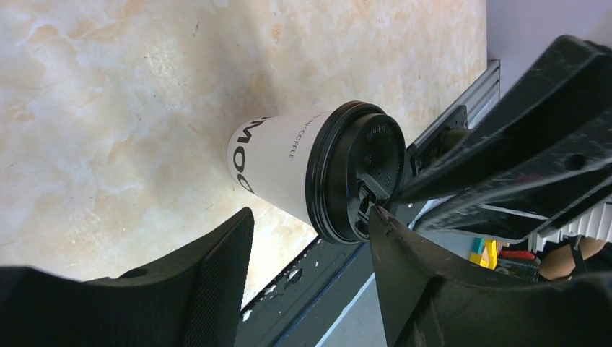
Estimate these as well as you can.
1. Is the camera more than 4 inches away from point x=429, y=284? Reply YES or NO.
NO
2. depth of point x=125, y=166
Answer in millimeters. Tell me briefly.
The distance between the lens and point x=125, y=166 is 202 millimeters.
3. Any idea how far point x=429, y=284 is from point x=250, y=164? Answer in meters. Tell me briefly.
The Euclidean distance from point x=429, y=284 to point x=250, y=164 measures 0.166 meters.
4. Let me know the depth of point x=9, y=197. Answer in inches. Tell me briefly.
Point x=9, y=197 is at a depth of 6.5 inches.
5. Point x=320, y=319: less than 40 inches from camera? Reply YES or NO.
YES
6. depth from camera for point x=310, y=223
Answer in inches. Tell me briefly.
Seen from the camera, point x=310, y=223 lies at a depth of 7.2 inches.
